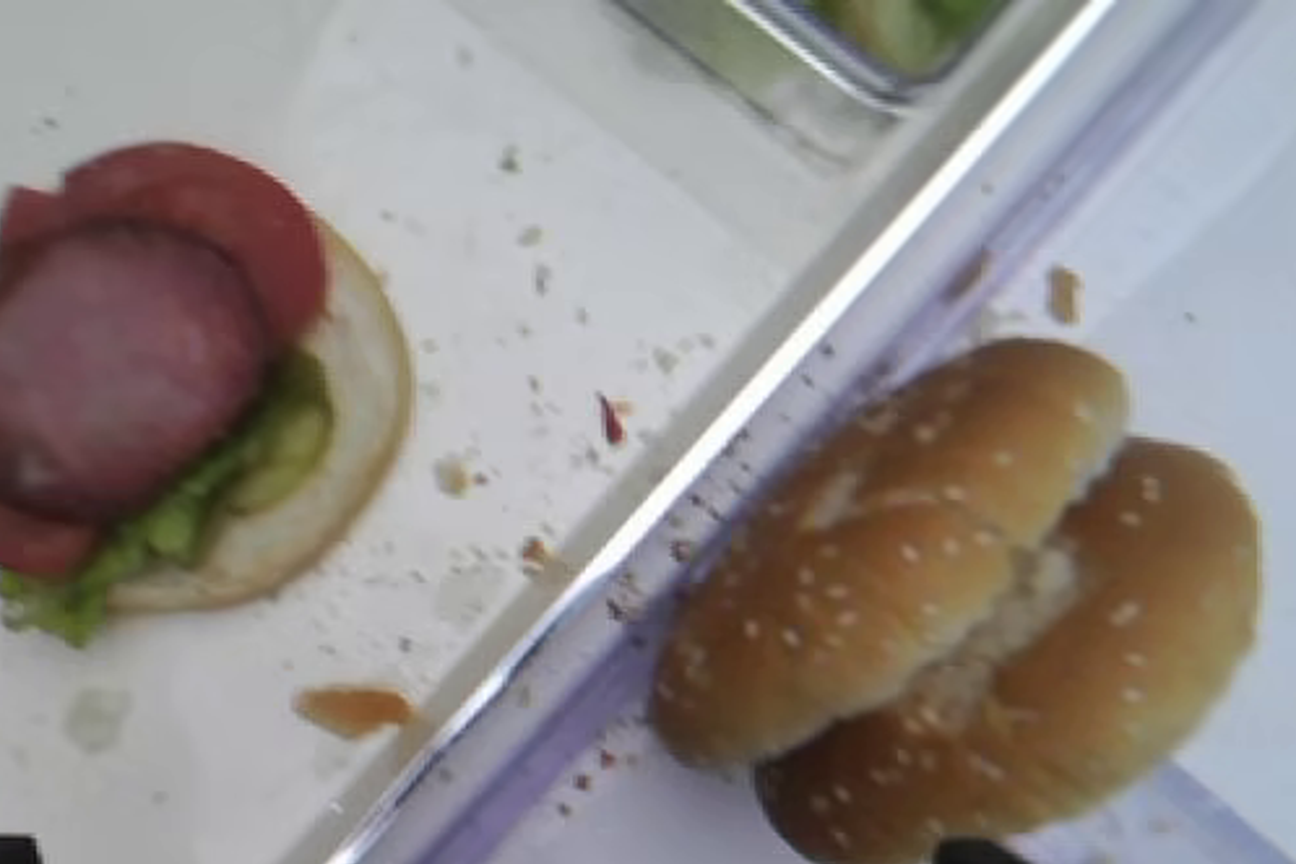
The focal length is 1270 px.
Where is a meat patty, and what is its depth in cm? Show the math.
Location: (108, 352)
Endpoints: (3, 255), (186, 465)
Apparent size = √((186 - 3)² + (465 - 255)²) = 279 px
True size ≈ 5.1 cm
Distance from the camera = focal length × true size / apparent size = 1270 × 5.1 / 279 = 23.2 cm
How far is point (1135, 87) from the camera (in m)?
0.251
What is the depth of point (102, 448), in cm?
22.1
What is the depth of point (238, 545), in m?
0.244
